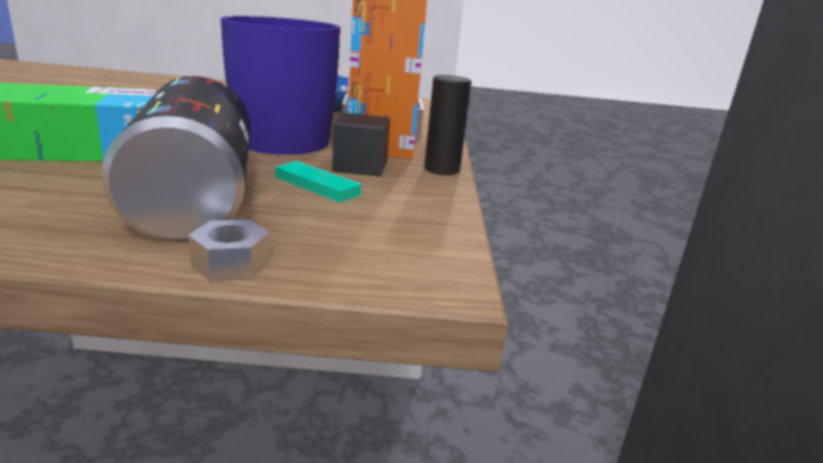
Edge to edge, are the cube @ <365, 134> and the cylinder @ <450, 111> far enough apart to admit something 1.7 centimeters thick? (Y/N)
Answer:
Y
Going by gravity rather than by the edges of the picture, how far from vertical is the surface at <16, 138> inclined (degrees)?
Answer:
~0°
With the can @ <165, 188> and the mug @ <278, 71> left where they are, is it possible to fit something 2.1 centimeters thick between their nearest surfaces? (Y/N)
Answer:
Y
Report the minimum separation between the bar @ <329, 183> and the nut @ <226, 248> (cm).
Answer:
~8.4 centimeters
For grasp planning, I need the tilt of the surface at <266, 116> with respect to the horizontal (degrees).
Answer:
~84°
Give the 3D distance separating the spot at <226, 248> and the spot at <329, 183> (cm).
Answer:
~12.6 centimeters
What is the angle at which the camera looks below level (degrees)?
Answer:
~24°
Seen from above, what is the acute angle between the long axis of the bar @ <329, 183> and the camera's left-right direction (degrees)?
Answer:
~37°
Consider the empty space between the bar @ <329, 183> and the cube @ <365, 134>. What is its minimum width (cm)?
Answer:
~1.9 centimeters
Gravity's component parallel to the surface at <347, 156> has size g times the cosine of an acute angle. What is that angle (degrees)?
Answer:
~0°
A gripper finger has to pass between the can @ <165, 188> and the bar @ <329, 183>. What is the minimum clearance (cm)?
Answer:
~2.1 centimeters
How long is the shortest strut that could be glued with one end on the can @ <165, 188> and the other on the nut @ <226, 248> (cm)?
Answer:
~0.7 centimeters
